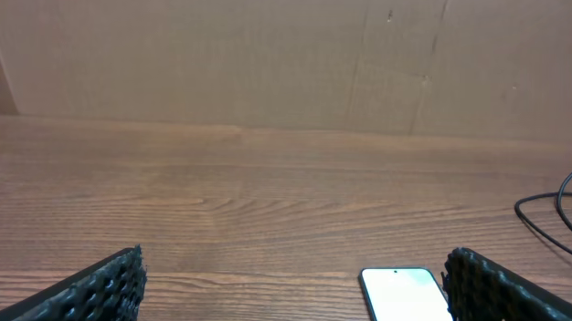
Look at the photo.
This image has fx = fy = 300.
pixel (400, 56) camera depth (cm): 57.3
pixel (513, 308) camera depth (cm): 6.8
pixel (469, 17) camera depth (cm): 54.4
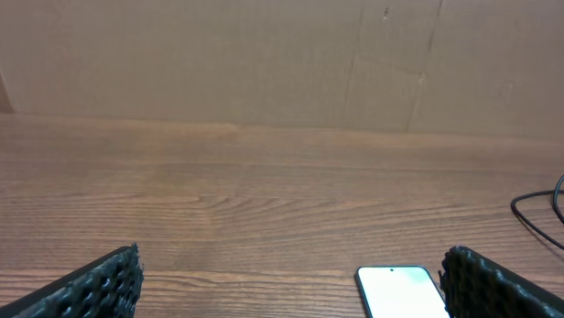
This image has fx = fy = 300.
pixel (549, 187) camera depth (cm): 48.0
pixel (387, 82) camera depth (cm): 59.7
pixel (330, 77) camera depth (cm): 58.7
